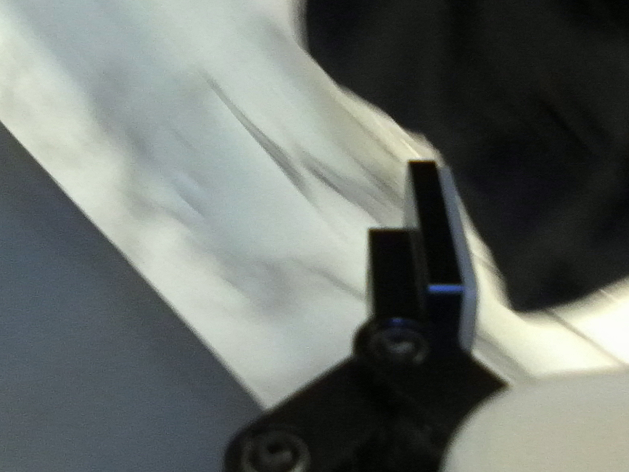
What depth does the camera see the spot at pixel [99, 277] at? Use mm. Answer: 492 mm.
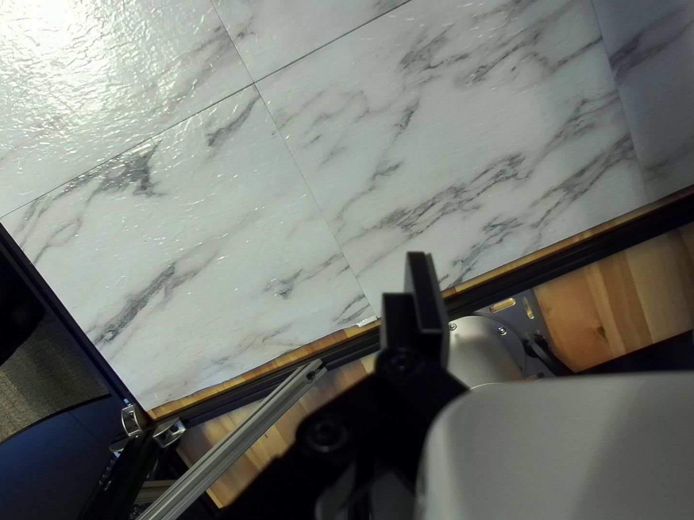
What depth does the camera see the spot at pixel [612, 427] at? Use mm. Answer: 71 mm.
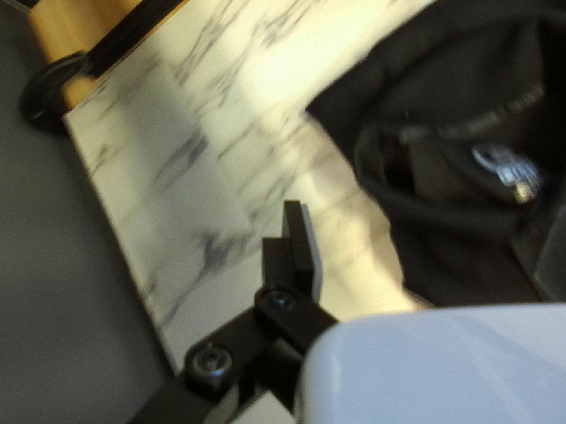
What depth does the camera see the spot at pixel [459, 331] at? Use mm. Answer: 76 mm.
